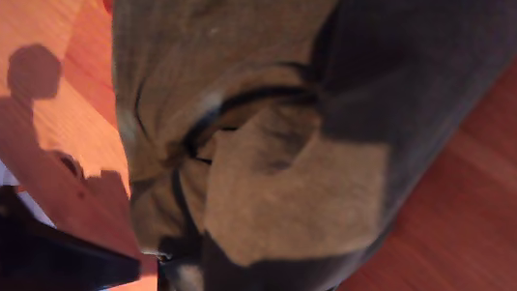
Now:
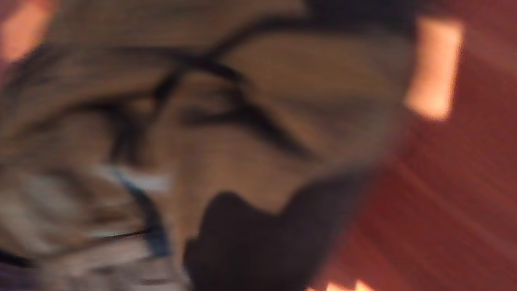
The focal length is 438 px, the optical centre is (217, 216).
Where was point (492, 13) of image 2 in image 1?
out of view
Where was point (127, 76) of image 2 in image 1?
[189, 188]
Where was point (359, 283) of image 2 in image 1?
out of view
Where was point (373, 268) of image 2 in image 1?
out of view
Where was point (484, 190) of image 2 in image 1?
out of view
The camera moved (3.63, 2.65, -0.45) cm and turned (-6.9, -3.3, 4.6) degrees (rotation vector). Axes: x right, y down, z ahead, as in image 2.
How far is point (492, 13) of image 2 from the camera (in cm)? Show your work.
Same point in image 1: out of view, so can't triangulate
Depth ~ 12.7 cm
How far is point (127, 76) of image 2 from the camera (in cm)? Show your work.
Same point in image 1: (189, 188)
Lens distortion: small
Without the rotation = (189, 188) rotated by (6.9, 3.3, -4.6) degrees = (210, 136)
Parallax in x = 210 - 127 = 83 px
Pixels from centre = 210 - 217 = -7 px
Depth = (focal length * move right - pixels from centre * move ahead) / parallax = (438 * 3.63 - (-7) * (-0.45)) / 83 = (1589.94 - 3.15) / 83 = 1586.79 / 83 = 19.1 cm
